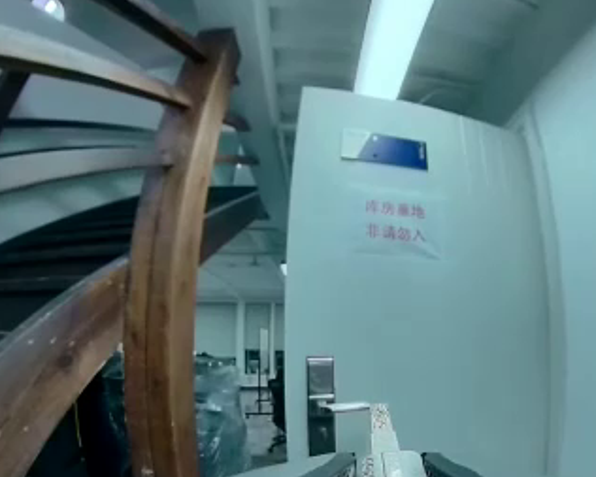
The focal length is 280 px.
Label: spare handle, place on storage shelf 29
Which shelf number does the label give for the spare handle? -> Shelf 29
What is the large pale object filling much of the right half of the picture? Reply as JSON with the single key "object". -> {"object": "door"}
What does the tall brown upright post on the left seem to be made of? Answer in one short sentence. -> It seems to be made of wood.
Is the spot at (557, 172) nearer the camera than the lock plate at (323, 400), or is it the reverse? -> lock plate at (323, 400)
Quick one: depth of the spot at (257, 298), in millimeters? A rough figure will do. -> 3494
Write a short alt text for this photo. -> Robot gripper reaching a door handle indoors
Give the depth of the point at (385, 474) relative to the camera. Report lengths in millimeters. A rough figure will do. -> 73
